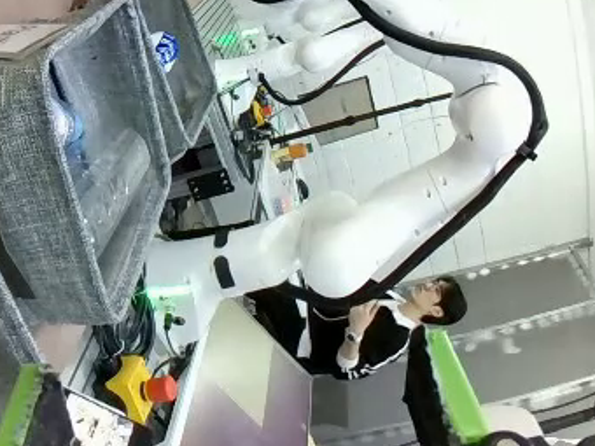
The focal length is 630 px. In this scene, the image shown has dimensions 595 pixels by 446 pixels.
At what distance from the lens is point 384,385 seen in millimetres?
3419

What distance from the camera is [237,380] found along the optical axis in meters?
1.210

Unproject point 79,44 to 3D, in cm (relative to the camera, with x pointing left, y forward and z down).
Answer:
(22.5, 61.7, -18.7)

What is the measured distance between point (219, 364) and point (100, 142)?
644mm

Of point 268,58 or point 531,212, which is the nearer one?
point 268,58

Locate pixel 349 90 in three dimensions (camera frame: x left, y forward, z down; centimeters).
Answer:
(-21.4, 249.9, -52.7)

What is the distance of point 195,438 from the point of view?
3.270ft

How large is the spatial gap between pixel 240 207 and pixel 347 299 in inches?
46.55

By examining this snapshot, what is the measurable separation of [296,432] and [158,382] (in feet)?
1.788

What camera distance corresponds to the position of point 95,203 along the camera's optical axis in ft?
1.873

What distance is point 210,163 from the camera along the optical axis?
2119mm

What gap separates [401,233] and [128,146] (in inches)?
17.85

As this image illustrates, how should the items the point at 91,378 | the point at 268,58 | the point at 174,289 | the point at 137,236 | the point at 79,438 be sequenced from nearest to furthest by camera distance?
the point at 137,236 → the point at 79,438 → the point at 91,378 → the point at 174,289 → the point at 268,58

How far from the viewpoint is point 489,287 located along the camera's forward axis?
3.743 m

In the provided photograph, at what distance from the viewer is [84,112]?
2.099 ft

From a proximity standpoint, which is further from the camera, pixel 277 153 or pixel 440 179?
pixel 277 153

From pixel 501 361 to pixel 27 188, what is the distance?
332.2 cm

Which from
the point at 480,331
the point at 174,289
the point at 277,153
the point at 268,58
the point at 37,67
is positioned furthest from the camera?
the point at 480,331

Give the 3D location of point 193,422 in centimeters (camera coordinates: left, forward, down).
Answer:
(16.6, 101.2, 33.4)

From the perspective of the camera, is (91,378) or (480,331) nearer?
(91,378)

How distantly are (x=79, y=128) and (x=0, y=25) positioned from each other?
0.128 meters

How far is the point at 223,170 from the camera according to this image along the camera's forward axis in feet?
6.841

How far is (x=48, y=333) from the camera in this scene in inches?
20.66
